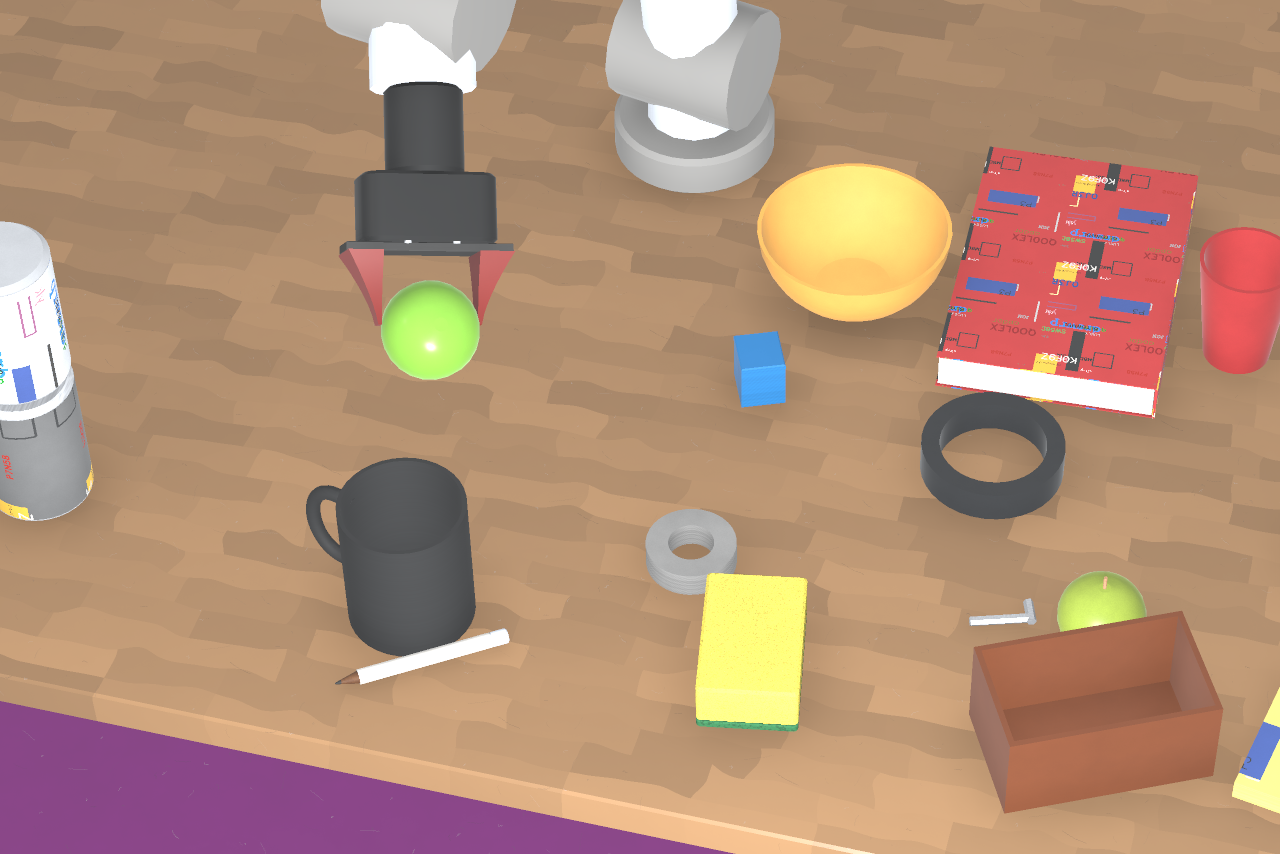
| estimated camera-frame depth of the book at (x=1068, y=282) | 2.57 metres. |
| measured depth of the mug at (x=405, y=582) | 2.32 metres. |
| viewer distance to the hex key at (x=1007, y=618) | 2.38 metres. |
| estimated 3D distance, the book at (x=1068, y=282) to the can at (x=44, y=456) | 0.75 metres. |
